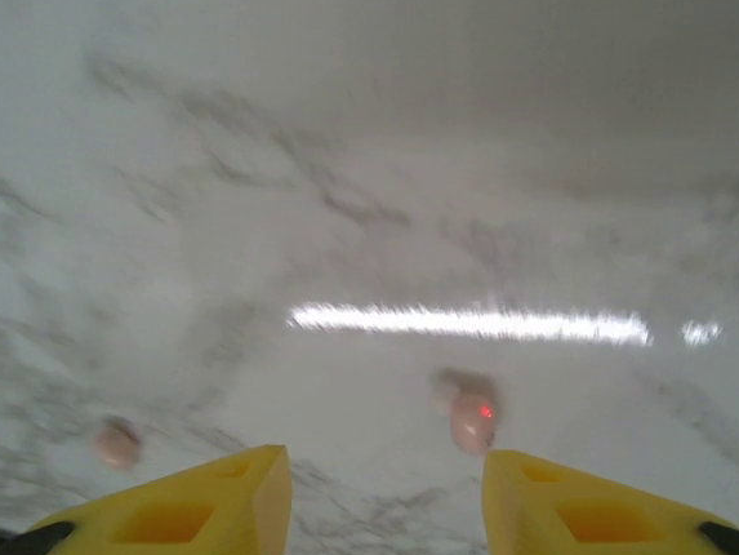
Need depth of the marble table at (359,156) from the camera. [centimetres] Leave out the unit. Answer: 15.7
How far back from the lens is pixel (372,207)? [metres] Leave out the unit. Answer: 0.162
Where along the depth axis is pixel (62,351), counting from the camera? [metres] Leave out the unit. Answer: 0.244
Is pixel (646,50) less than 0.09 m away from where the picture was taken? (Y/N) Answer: N.
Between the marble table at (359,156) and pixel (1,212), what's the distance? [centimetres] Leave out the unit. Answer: 16.8
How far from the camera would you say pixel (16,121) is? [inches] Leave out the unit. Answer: 7.9
